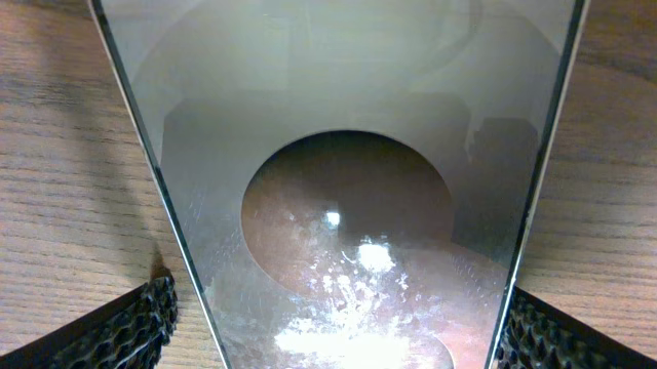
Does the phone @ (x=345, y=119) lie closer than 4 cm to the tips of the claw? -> no
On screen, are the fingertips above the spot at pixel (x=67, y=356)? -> yes
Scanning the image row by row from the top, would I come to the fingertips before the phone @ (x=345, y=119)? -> no
